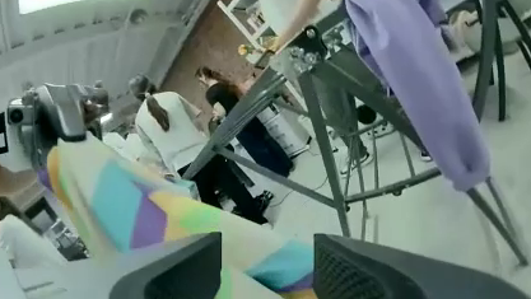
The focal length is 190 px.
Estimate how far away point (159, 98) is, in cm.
125.4
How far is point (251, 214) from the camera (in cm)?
152.9
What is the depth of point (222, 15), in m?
2.475
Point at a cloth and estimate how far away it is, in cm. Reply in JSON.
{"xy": [395, 38], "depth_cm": 18.6}
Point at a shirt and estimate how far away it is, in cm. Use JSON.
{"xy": [177, 146], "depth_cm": 125.0}
